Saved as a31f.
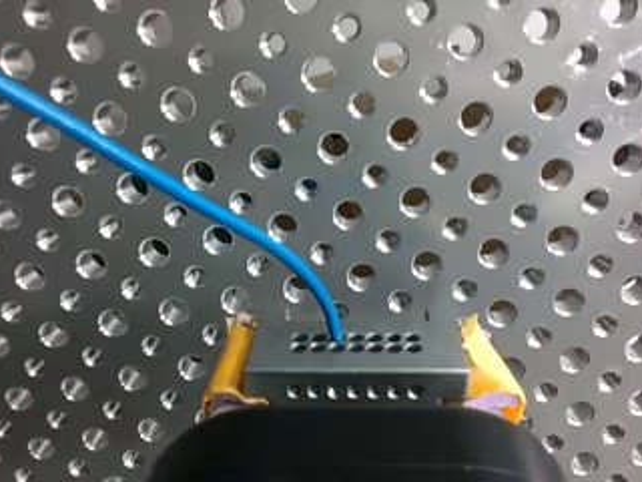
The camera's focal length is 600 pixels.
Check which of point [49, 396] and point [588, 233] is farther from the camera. It would be point [49, 396].
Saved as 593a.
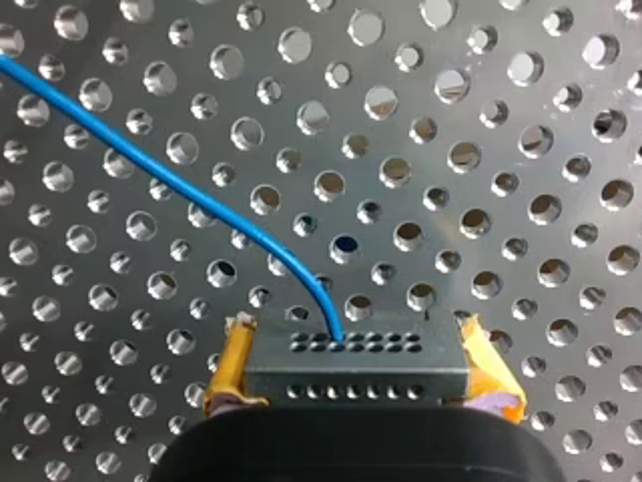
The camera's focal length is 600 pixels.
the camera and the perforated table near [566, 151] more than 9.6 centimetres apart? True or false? True.
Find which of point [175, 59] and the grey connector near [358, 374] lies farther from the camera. point [175, 59]
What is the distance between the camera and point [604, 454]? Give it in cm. Roughly 19.6 centimetres from the viewpoint.
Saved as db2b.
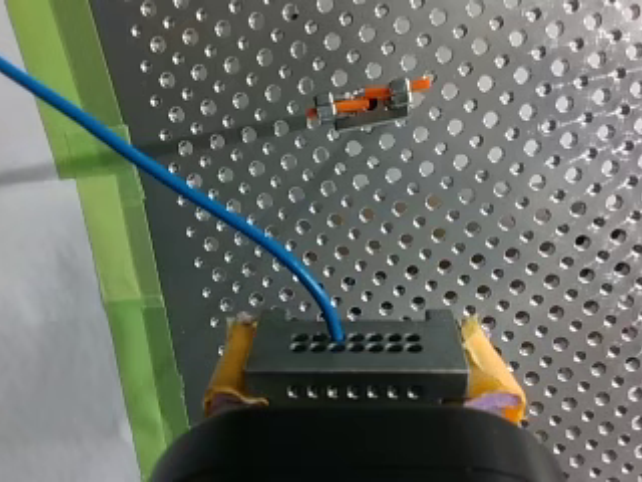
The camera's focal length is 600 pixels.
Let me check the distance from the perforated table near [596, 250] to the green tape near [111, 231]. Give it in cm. About 29.7 centimetres apart.
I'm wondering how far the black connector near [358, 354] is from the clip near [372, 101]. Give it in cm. Around 10.9 centimetres, point to point.
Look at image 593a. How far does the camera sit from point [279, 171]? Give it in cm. It's roughly 18.0 centimetres from the lens.
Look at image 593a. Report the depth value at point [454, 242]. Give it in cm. 18.1 centimetres or so.
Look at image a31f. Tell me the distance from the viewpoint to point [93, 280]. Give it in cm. About 19.0 centimetres from the camera.
